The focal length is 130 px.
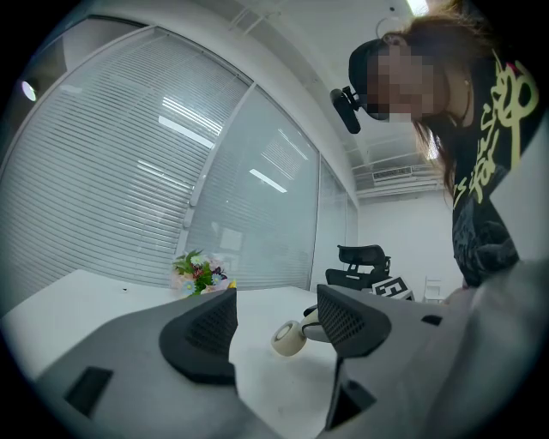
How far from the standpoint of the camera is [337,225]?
71.04 inches

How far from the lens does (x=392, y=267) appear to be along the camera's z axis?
2239 millimetres

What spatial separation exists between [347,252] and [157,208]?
1.124 m

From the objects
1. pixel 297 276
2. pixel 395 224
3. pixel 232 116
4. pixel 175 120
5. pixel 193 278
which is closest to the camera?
pixel 193 278

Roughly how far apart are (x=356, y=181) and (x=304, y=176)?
2931 mm

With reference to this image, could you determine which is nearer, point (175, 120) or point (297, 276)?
point (175, 120)

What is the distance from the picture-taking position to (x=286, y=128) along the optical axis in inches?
42.66

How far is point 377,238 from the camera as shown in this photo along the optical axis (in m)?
2.657

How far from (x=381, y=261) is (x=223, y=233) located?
3.183ft

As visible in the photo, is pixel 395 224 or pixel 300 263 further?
pixel 395 224

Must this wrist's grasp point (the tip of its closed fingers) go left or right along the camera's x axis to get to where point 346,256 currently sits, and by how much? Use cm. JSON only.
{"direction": "right", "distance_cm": 51.1}

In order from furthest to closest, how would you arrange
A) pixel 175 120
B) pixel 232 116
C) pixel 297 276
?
pixel 297 276
pixel 232 116
pixel 175 120

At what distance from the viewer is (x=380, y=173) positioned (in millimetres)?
2405

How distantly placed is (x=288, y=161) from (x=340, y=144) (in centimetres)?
223.9

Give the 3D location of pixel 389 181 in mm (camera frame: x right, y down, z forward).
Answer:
(2588, -896, 2358)

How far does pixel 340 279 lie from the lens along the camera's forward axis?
2.751ft

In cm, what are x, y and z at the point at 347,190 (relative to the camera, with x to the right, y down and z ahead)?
(145.5, -60.1, 241.4)

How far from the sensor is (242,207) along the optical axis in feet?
2.327

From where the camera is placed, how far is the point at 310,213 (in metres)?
1.238

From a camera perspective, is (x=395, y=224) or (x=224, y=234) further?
(x=395, y=224)

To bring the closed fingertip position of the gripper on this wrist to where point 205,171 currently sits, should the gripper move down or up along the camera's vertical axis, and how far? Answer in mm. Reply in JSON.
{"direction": "up", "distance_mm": 285}

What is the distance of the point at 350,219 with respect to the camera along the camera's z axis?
2.419 meters

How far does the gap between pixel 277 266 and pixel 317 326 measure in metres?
0.711

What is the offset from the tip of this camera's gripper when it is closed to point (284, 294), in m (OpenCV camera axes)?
(0.038, 0.384, 0.586)

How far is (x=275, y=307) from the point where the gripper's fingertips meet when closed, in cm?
50.3

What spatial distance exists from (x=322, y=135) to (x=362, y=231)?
2.496 m

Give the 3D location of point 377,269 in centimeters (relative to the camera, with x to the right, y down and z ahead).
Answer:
(115.6, 56.7, 120.1)
